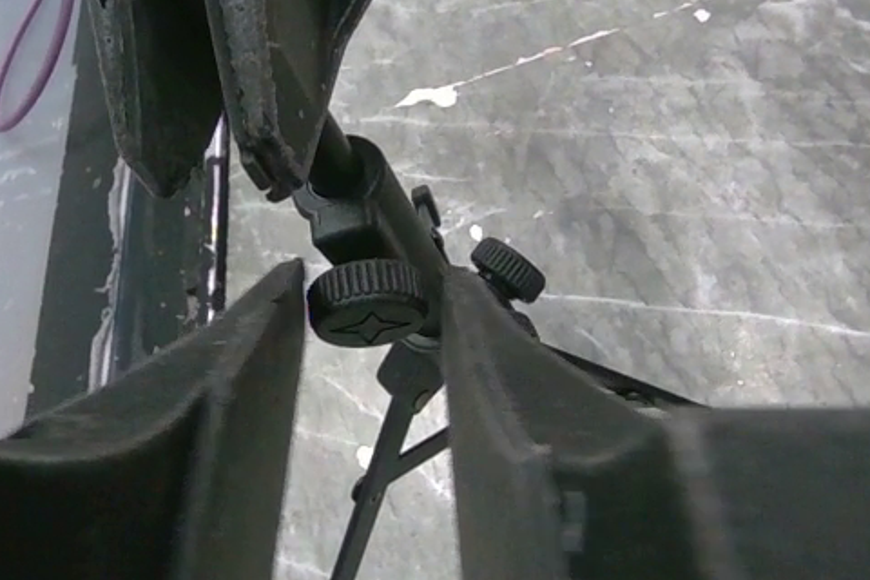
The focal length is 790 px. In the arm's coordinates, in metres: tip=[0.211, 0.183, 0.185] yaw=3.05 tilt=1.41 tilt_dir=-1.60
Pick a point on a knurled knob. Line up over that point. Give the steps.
Knurled knob: at (367, 299)
Spot straight below the gripper: (370, 283)
Error right in the picture ≈ 0.001 m
Error up in the picture ≈ -0.005 m
Picture right, in the arm's axes = (cos(yaw), sin(yaw)) = (cos(3.05), sin(3.05)) = (-0.996, 0.091)
Picture up, in the arm's axes = (-sin(yaw), cos(yaw)) = (-0.091, -0.996)
Move = error right × picture right + error up × picture up = 0.001 × (-0.996, 0.091) + (-0.005) × (-0.091, -0.996) = (-0.001, 0.005) m
Target = tip + move = (0.211, 0.183) + (-0.001, 0.005) = (0.210, 0.188) m
Distance to move = √((-0.001)² + 0.005²) = 0.005 m
Already lined up (within 0.02 m)? 0.005 < 0.02, so yes
